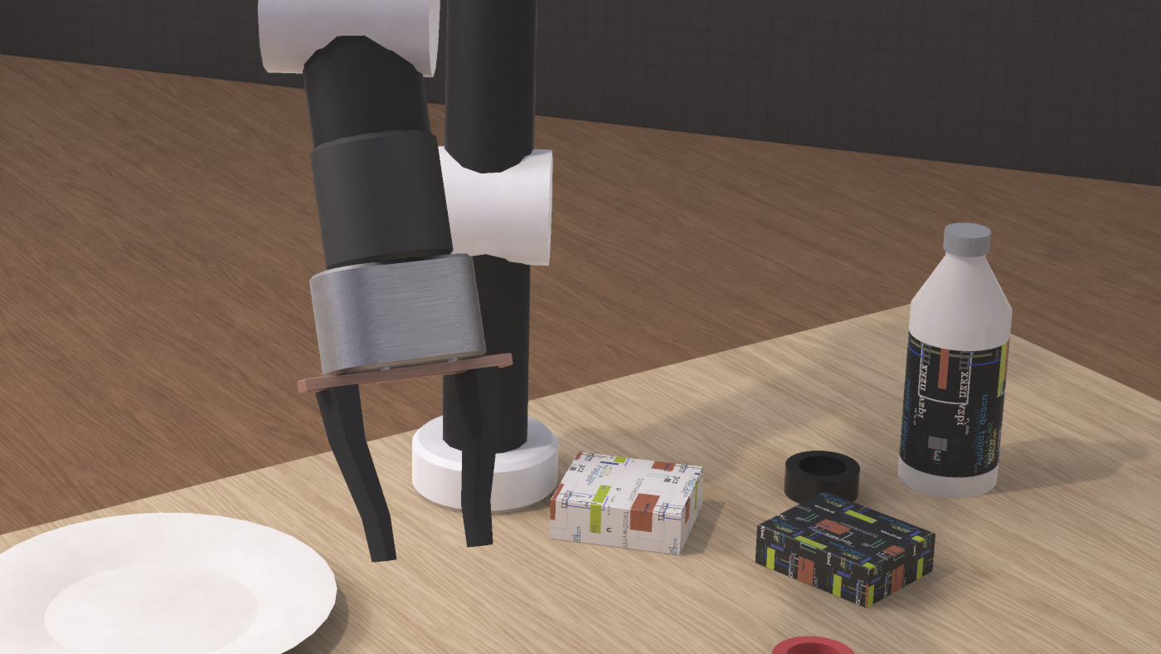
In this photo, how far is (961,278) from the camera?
169.8 centimetres

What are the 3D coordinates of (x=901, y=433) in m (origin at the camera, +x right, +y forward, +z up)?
(0.216, 1.756, -0.072)

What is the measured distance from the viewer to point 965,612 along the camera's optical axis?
158.9 cm

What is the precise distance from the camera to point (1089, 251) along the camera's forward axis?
4.10m

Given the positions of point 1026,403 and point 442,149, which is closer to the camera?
point 442,149

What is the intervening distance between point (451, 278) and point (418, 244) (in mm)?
24

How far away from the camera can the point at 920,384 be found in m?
1.72

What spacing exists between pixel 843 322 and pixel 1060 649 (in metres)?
0.53

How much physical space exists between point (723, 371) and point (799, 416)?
9.4cm

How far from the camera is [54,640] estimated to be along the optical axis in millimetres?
1521

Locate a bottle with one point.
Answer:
(955, 372)

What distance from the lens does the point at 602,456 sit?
5.640 ft

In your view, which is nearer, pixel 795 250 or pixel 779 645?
pixel 779 645

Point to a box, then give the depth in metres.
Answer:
(845,549), 1.604 metres

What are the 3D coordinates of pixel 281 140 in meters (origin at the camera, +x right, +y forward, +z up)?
(-0.517, 4.521, 0.322)

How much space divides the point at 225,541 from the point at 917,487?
1.520ft

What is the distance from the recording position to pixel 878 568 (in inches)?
62.49

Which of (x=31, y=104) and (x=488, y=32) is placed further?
(x=31, y=104)

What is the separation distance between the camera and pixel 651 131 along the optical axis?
462.1cm
